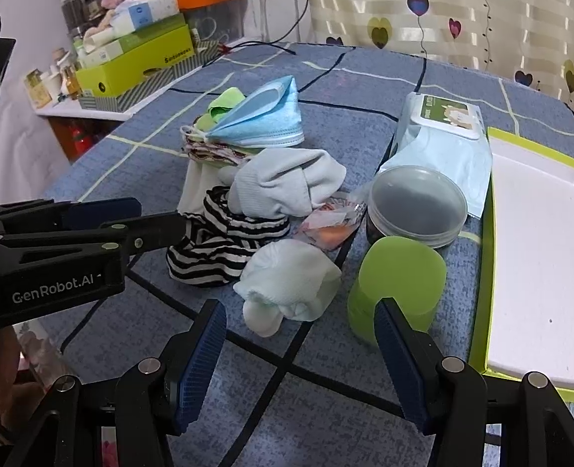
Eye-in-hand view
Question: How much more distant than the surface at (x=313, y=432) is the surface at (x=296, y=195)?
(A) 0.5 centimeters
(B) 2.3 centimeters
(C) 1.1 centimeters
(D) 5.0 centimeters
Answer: D

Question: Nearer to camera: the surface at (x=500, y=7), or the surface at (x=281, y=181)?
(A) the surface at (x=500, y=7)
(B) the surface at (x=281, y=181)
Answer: B

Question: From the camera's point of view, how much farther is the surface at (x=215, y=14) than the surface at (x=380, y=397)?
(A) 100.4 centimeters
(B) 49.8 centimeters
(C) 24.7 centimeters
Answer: B

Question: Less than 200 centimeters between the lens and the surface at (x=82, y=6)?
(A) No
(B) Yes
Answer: B

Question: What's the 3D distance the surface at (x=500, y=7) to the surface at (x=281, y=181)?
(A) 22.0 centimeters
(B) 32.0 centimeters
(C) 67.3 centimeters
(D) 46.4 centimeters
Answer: C

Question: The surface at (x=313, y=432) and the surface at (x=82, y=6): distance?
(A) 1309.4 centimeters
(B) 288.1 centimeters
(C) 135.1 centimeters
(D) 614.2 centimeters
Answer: C

